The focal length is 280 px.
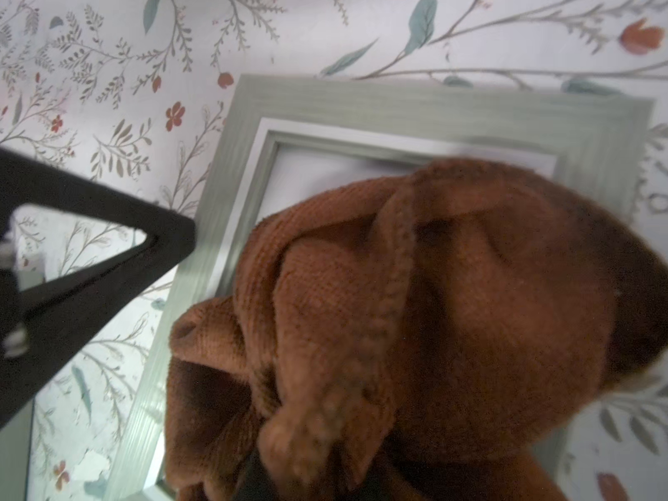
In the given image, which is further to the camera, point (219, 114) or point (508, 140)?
point (219, 114)

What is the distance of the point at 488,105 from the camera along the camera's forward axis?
0.350 feet

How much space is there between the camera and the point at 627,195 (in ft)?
0.31

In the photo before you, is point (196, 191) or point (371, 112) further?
point (196, 191)

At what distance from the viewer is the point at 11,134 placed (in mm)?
222

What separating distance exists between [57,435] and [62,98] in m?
0.23

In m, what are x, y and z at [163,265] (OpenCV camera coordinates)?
(-0.070, 0.006, 0.109)

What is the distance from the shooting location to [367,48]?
132 millimetres

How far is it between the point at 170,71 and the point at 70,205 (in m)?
0.15

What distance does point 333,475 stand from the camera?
6.1 centimetres

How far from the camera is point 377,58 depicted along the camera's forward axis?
0.425 ft

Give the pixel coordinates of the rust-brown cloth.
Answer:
(411, 303)

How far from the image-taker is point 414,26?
0.415 feet

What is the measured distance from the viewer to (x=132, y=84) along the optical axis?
0.591 ft

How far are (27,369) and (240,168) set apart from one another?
0.10 m

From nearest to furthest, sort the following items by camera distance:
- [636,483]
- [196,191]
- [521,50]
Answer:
[636,483] < [521,50] < [196,191]

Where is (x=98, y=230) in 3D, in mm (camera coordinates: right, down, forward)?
(-155, -12, 170)
